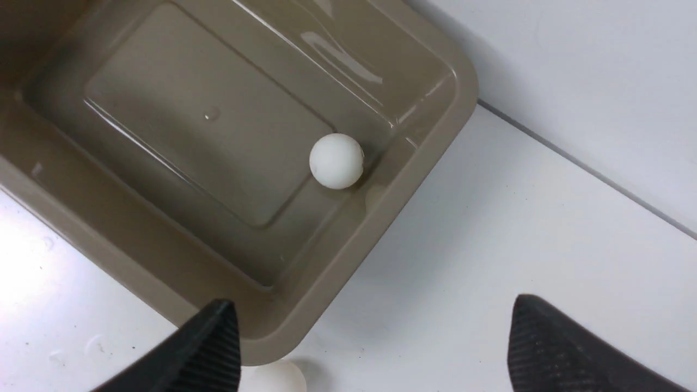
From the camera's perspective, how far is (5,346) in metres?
0.34

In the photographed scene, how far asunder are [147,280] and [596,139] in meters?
0.32

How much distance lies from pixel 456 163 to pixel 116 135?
25.7 cm

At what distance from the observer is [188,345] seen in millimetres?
91

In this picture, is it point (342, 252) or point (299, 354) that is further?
point (299, 354)

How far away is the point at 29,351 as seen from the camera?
1.124ft

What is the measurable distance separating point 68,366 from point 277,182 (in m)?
0.19

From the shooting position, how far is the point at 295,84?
382mm

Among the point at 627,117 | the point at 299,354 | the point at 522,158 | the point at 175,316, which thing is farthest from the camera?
the point at 522,158

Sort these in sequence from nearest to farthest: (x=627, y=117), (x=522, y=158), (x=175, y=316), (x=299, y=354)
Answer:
(x=175, y=316) → (x=627, y=117) → (x=299, y=354) → (x=522, y=158)

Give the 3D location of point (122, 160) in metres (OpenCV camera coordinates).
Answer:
(-0.173, -0.033, 0.363)

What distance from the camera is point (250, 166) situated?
0.37m

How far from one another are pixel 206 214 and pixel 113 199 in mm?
62

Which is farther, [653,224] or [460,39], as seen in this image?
[653,224]

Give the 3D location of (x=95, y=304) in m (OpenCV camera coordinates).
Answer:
(-0.186, 0.070, 0.351)

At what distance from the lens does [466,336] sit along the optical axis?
37.0 centimetres

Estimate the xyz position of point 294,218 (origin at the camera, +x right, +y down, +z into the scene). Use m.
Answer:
(-0.048, 0.010, 0.369)

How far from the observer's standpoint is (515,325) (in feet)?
0.38

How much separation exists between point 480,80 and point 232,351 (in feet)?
1.06

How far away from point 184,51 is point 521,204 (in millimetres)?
286

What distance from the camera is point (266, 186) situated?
1.214ft

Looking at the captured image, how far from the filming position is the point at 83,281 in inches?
13.86

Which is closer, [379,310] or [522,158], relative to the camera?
[379,310]
